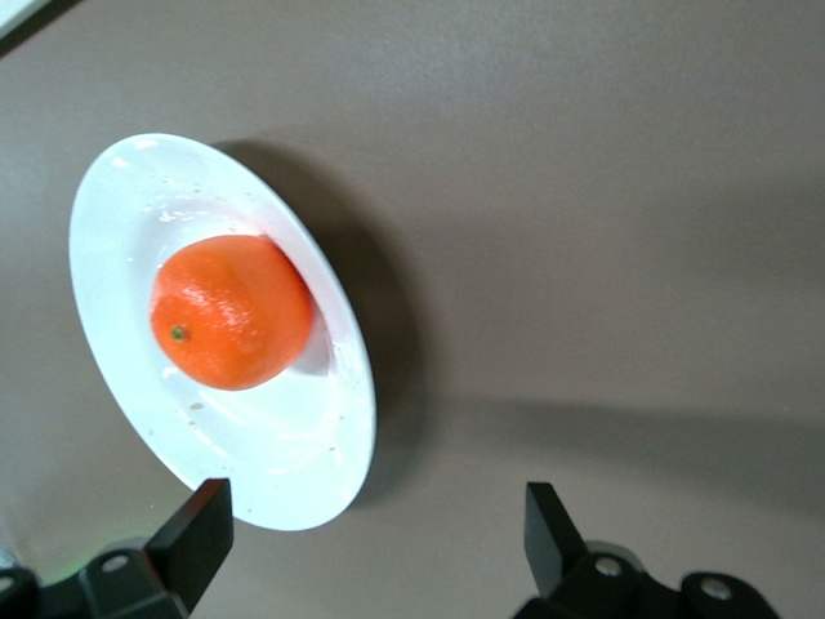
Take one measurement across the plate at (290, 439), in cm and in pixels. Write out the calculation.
Physical size: about 21.6 cm
Opposite edges: (115, 143), (329, 518)
Apparent size = sqrt((329 - 115)^2 + (518 - 143)^2) = 432 px
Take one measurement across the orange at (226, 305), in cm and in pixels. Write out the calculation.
Physical size: about 7.1 cm
Opposite edges: (187, 246), (273, 375)
Apparent size = sqrt((273 - 187)^2 + (375 - 246)^2) = 155 px
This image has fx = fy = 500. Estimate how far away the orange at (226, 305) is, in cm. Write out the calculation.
Distance from the camera = focal length * physical size / apparent size = 500 * 7.1 / 155 = 22.9 cm
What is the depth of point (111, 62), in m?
0.274
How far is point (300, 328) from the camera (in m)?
0.239
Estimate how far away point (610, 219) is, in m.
0.178
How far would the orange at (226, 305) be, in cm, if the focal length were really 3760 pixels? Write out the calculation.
Distance from the camera = focal length * physical size / apparent size = 3760 * 7.1 / 155 = 172.2 cm
